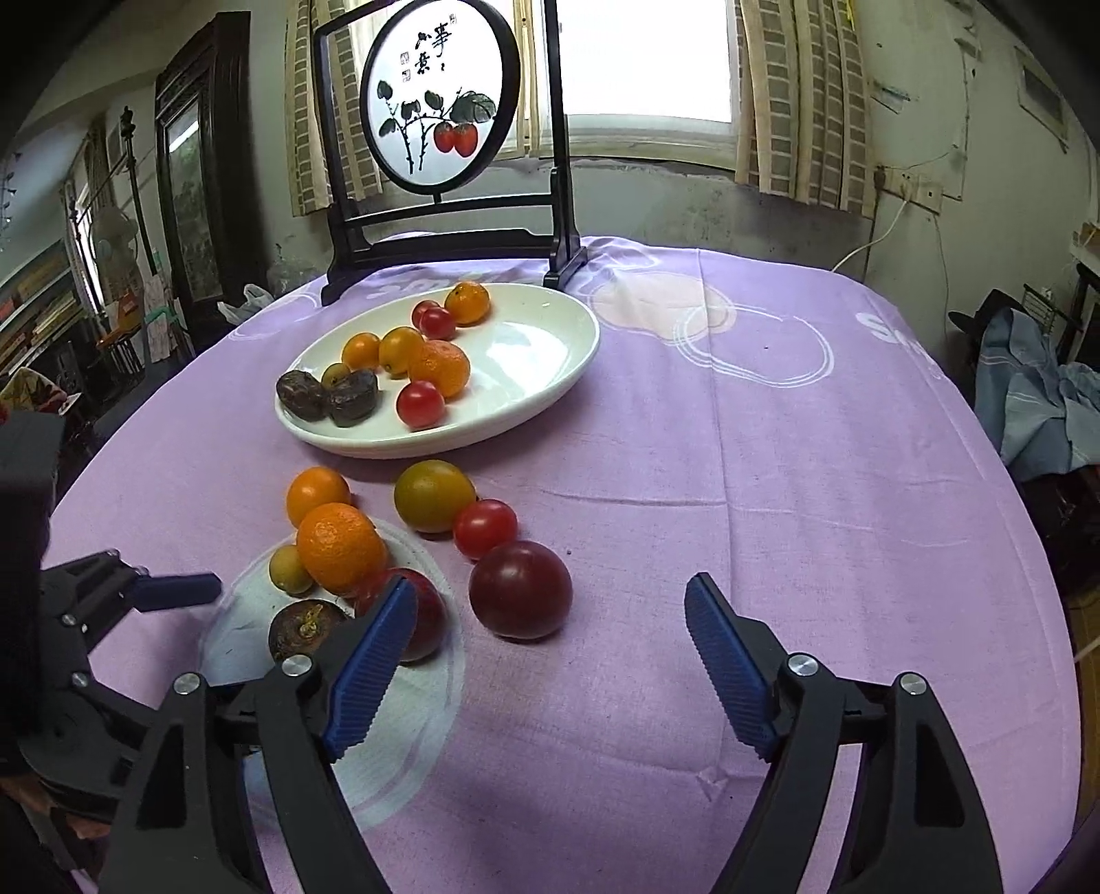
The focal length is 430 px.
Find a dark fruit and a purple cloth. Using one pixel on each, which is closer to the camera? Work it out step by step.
Dark fruit: at (521, 588), depth ≈ 15.0 cm
Purple cloth: at (762, 430), depth ≈ 25.2 cm
Depths: 15.0 < 25.2
Closer: dark fruit
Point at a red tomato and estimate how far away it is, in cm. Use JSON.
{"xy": [437, 324], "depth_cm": 34.9}
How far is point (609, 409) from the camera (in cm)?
28.0
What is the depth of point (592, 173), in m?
0.890
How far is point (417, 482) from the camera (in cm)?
19.8
